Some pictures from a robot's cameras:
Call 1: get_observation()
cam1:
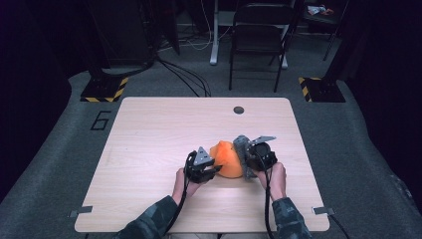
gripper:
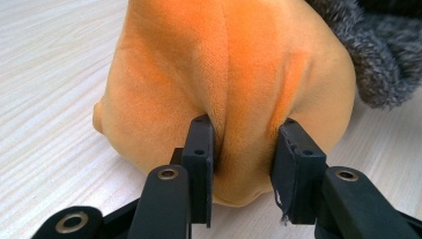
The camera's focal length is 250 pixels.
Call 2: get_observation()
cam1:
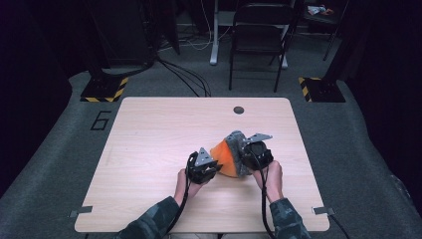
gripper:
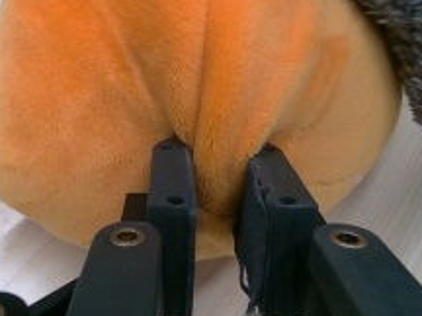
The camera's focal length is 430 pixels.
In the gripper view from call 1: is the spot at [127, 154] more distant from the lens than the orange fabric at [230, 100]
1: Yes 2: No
1
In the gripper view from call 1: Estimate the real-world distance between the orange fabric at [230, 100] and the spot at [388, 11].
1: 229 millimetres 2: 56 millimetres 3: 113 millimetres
3
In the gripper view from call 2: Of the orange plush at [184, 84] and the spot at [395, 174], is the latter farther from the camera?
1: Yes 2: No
1
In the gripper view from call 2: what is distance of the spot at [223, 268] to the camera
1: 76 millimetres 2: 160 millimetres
2
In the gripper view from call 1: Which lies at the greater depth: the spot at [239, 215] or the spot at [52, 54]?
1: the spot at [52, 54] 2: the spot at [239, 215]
1
